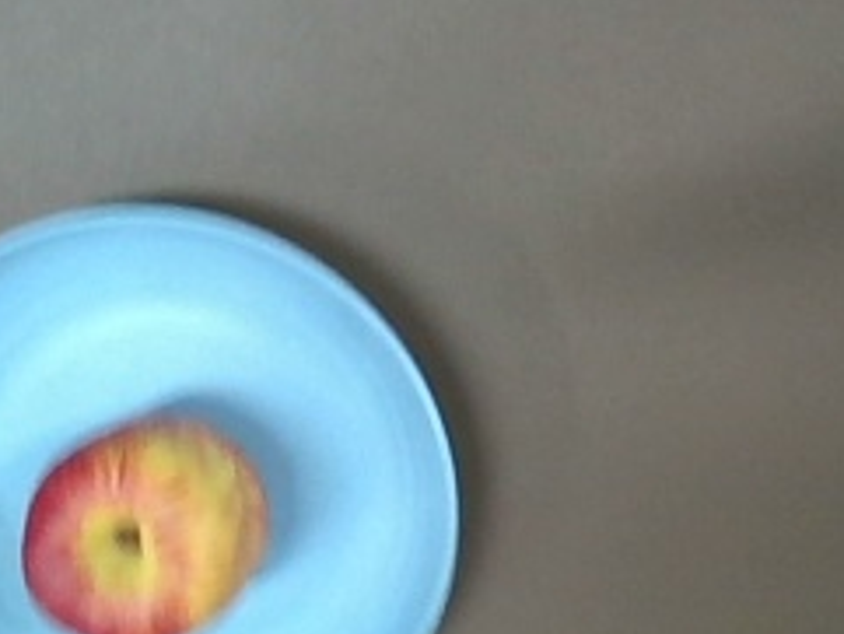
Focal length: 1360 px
Which do you think is wider in real life, the blue plate near [99, 320] or the small red-and-yellow apple?

the blue plate

Which way in the image, up or down, should the robot move the small red-and-yellow apple to put it at the blue plate near [99, 320]?

up

Please say which way the small red-and-yellow apple must be moved horizontally for it to be centred in this photo.

right

